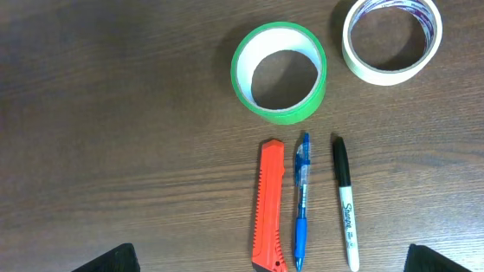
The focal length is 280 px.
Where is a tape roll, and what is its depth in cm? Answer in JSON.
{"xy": [280, 35], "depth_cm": 27.6}
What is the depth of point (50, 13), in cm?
36.7
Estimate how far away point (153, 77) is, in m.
0.337
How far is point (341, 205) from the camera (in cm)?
28.9
